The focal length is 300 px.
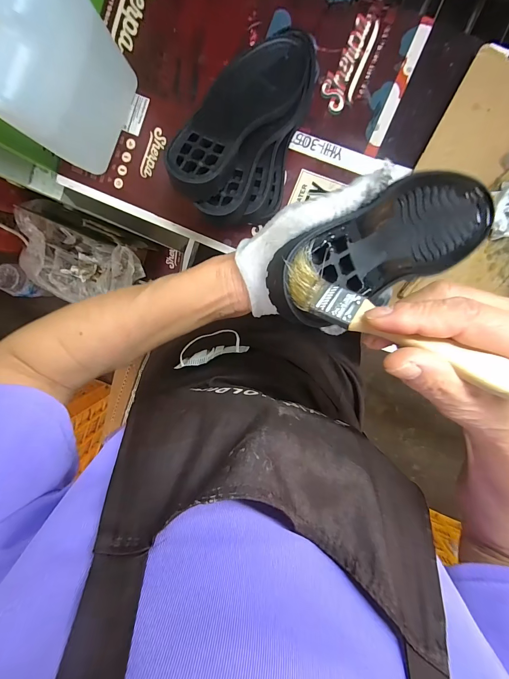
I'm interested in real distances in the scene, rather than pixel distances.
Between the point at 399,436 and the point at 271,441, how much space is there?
1.225 m

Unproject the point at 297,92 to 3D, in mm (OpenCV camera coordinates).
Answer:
(46, -266, 327)

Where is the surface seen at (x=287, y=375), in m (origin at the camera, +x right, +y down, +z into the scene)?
(0.041, 0.044, 0.379)

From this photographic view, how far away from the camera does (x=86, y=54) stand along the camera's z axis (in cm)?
28.1

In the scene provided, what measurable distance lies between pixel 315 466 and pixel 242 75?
1.299ft

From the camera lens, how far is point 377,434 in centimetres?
127.6

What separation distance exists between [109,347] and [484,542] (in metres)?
0.377

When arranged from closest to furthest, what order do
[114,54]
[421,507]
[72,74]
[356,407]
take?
[421,507], [72,74], [114,54], [356,407]

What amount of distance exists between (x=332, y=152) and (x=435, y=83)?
0.430 feet

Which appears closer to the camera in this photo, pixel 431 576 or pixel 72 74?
pixel 431 576

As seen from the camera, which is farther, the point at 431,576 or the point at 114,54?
the point at 114,54

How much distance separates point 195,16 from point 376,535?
559 millimetres

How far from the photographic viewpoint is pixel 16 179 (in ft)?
1.378

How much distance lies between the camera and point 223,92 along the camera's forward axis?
12.76 inches

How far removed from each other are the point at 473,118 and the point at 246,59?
264 mm

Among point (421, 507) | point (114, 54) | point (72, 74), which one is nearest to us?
point (421, 507)

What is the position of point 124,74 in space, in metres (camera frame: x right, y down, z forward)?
(-0.149, -0.303, 0.348)

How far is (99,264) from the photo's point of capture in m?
1.039

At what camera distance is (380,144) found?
364 millimetres

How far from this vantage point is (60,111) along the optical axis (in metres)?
0.286

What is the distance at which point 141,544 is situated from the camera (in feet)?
0.490

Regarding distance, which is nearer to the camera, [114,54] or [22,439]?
[22,439]

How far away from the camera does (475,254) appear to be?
0.359 metres
